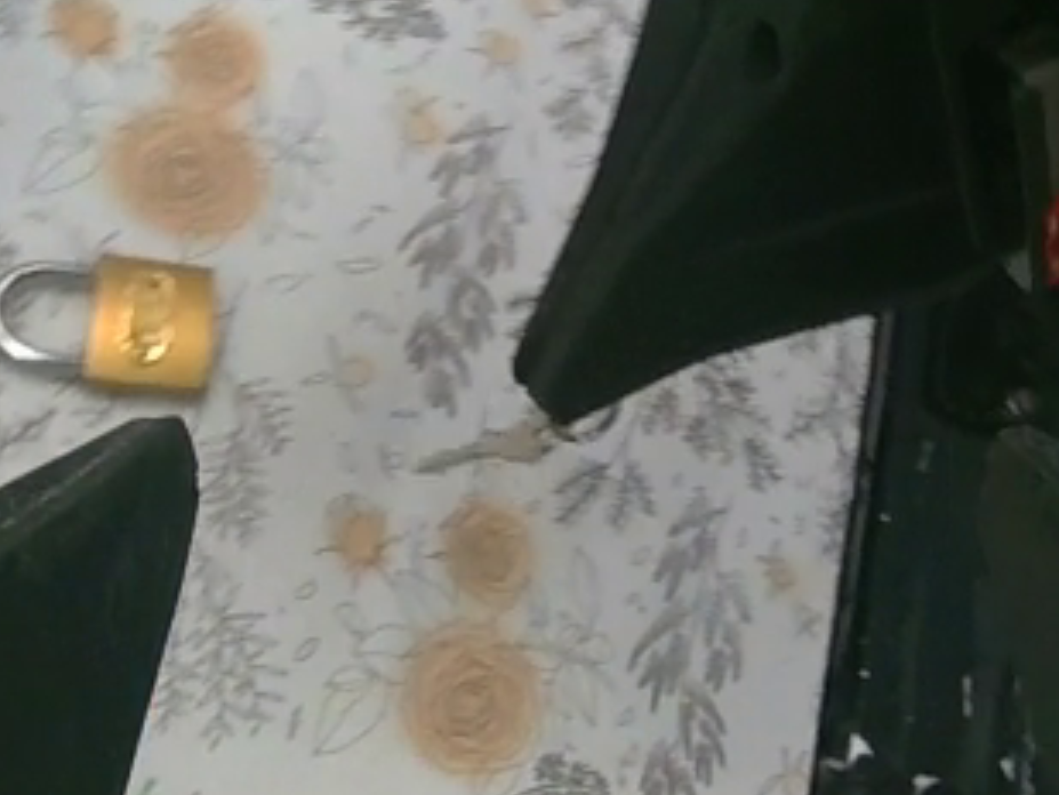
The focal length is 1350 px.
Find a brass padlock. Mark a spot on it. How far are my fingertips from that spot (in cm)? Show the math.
Where the fingertips would meet: pixel (584, 452), depth ≈ 14.9 cm
Brass padlock: pixel (149, 344), depth ≈ 35.7 cm
Ahead = object depth - fingertip depth = 35.7 - 14.9 = 20.8 cm
Right of the fingertips ≈ -11.8 cm
Down from the fingertips ≈ -0.3 cm
Total distance = sqrt(ahead^2 + right^2 + down^2) = sqrt(20.8^2 + (-11.8)^2 + (-0.3)^2) = 23.9 cm
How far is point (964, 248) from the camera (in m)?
0.218
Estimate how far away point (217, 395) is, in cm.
37.1
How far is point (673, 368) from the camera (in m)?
0.229
